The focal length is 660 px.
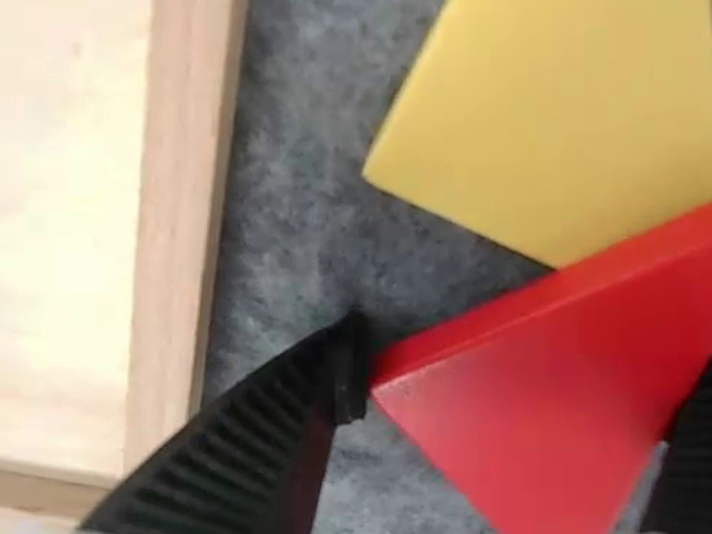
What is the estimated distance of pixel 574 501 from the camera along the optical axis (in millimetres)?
119

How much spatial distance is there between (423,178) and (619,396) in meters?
0.047

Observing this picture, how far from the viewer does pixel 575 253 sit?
3.99 inches

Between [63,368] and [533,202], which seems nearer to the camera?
[533,202]

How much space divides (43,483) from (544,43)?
4.94 inches

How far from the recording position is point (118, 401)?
127 millimetres

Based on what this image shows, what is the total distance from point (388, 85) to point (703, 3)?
1.68 inches

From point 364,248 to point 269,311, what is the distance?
0.021 metres

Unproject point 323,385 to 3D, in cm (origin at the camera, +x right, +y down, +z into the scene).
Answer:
(-0.5, 1.9, 10.6)

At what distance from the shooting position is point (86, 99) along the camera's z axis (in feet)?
0.325

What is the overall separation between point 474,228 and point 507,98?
0.82 inches

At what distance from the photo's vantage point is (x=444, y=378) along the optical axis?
0.107 meters

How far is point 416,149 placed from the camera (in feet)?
0.313

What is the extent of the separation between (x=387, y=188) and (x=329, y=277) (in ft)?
0.072

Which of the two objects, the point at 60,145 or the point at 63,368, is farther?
the point at 63,368

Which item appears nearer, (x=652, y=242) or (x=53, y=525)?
(x=652, y=242)

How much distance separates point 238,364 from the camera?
0.124 metres

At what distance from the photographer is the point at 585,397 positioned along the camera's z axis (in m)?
0.106

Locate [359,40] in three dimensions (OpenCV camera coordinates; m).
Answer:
(0.000, -0.032, 0.093)

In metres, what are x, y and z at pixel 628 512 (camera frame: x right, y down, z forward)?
(0.054, 0.049, 0.133)

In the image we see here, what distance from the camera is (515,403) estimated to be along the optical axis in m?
0.108

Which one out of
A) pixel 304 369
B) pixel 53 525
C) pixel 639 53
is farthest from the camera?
pixel 53 525

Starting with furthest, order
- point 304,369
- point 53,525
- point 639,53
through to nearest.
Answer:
point 53,525 → point 304,369 → point 639,53
